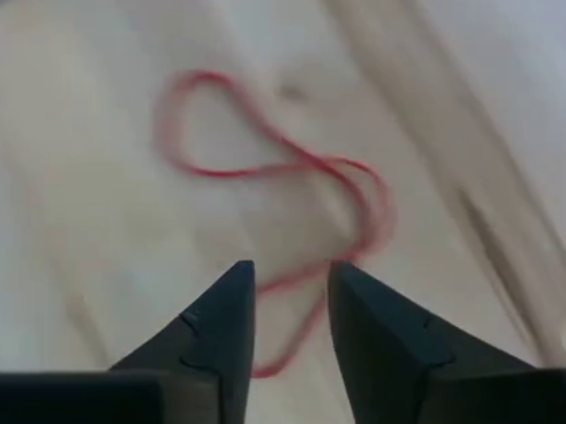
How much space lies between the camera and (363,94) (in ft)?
0.470

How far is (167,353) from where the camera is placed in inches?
2.46

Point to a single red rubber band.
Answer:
(274, 171)

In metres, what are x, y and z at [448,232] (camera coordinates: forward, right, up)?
(0.144, 0.053, -0.006)

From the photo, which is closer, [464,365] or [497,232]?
[464,365]

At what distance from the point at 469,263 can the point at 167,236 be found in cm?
10.0

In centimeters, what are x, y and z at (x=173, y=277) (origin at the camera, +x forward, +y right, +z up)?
(15.0, -3.8, -2.3)

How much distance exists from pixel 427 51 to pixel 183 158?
8.6cm

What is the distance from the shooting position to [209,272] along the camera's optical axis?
0.149 meters

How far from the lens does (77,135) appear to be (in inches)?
5.85

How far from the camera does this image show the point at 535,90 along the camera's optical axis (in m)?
0.141

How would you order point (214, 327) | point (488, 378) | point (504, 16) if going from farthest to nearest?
1. point (504, 16)
2. point (214, 327)
3. point (488, 378)

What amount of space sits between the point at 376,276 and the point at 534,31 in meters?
0.091

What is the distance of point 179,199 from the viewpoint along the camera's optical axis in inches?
5.83

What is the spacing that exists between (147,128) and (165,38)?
0.031 m

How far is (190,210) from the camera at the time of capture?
0.486 ft

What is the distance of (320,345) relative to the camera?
5.84 inches

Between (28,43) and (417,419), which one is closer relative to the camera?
(417,419)
